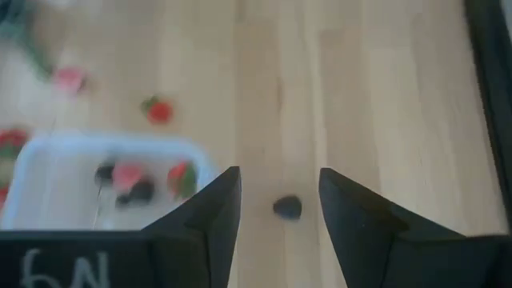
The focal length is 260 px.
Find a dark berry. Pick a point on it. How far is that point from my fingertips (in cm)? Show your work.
Where the fingertips would meet: at (281, 188), depth ≈ 10.9 cm
Dark berry: at (287, 207), depth ≈ 25.0 cm
Forward = object depth - fingertip depth = 25.0 - 10.9 = 14.1 cm
Right of the fingertips ≈ 2.0 cm
Down from the fingertips ≈ 4.3 cm
Total distance = sqrt(forward^2 + right^2 + down^2) = sqrt(14.1^2 + 2.0^2 + 4.3^2) = 14.9 cm
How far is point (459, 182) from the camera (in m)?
0.229
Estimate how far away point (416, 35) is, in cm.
26.2
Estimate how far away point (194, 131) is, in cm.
29.0
